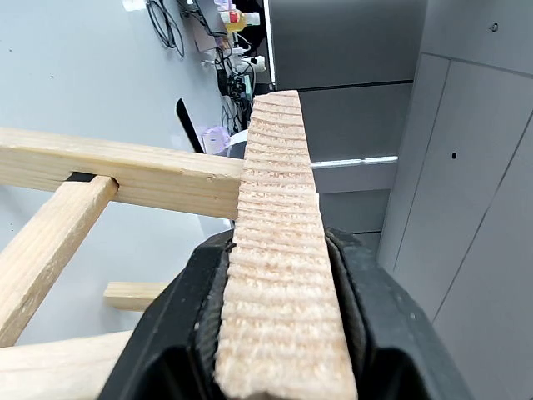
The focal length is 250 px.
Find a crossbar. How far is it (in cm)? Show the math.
Location: (46, 250)
Edge pixels: (15, 236), (64, 268)
Apparent size = √((64 − 15)² + (268 − 236)²) = 59 px
Physical size ≈ 2.5 cm
Distance = focal length × physical size ÷ apparent size = 250 × 2.5 ÷ 59 = 10.6 cm
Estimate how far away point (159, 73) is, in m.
0.495
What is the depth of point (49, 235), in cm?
10.9
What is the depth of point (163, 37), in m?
0.523
